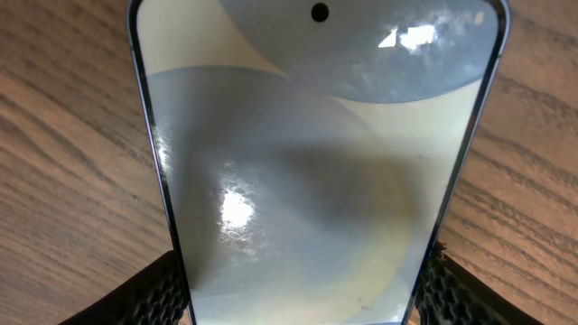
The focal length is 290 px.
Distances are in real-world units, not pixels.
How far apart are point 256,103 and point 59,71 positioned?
5.2 cm

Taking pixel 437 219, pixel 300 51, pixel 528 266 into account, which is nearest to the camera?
pixel 300 51

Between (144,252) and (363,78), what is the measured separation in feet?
0.292

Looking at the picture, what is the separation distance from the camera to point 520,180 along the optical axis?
8.4 cm

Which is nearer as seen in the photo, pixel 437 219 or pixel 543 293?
pixel 437 219

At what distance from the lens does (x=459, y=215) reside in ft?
0.296

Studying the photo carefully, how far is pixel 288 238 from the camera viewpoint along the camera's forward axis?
80mm

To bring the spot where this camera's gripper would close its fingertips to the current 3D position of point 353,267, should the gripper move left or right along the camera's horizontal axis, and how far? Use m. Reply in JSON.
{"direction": "right", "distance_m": 0.019}

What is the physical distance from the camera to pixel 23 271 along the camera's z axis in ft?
0.342

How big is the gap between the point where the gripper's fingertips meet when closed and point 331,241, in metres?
0.023

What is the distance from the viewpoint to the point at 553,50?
68 millimetres

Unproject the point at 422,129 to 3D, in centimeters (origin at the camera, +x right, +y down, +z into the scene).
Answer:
(3.0, -0.8, 6.6)

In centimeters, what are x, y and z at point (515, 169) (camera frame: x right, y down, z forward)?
(6.4, 0.2, 8.3)

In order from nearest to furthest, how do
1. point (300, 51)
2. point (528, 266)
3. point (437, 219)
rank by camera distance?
point (300, 51)
point (437, 219)
point (528, 266)

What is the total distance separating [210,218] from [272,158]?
2.4 cm

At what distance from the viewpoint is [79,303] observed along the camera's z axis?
112 millimetres

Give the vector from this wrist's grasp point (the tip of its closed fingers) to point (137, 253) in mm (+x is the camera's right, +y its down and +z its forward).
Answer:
(-51, -3, 4)

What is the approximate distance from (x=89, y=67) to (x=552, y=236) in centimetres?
14.4

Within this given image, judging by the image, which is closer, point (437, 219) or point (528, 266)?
point (437, 219)

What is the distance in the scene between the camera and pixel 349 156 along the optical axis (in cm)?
6.9

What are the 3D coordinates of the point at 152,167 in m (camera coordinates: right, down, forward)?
(-0.040, 0.001, 0.084)

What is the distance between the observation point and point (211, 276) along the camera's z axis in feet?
0.285

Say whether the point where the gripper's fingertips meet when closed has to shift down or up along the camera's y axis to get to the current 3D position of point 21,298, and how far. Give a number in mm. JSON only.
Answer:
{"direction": "down", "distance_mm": 18}

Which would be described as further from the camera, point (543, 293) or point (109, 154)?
point (543, 293)

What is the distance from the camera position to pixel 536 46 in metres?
0.068
